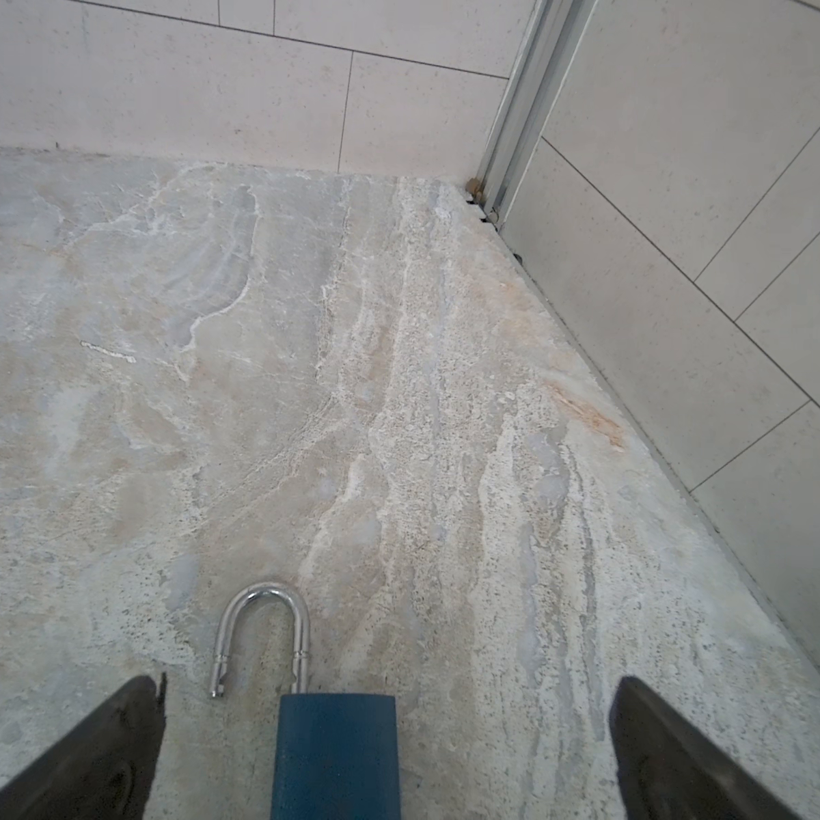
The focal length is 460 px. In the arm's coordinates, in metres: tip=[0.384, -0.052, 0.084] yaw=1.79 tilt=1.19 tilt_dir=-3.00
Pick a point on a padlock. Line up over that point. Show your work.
Padlock: at (336, 744)
Spot straight below the gripper: (333, 758)
Offset right in the picture ≈ 0.001 m
Offset up in the picture ≈ 0.004 m
Picture right, in the arm's axes = (cos(yaw), sin(yaw)) = (cos(1.79), sin(1.79)) = (-0.217, 0.976)
Picture up, in the arm's axes = (-sin(yaw), cos(yaw)) = (-0.976, -0.217)
Move = offset right * picture right + offset up * picture up = 0.001 * (-0.217, 0.976) + 0.004 * (-0.976, -0.217) = (-0.004, 0.000) m
Goal = tip + move = (0.384, -0.052) + (-0.004, 0.000) = (0.380, -0.052) m
Length of the move = sqrt((-0.004)^2 + 0.000^2) = 0.004 m
Lined up to begin with (within 0.02 m)? 0.004 < 0.02, so yes
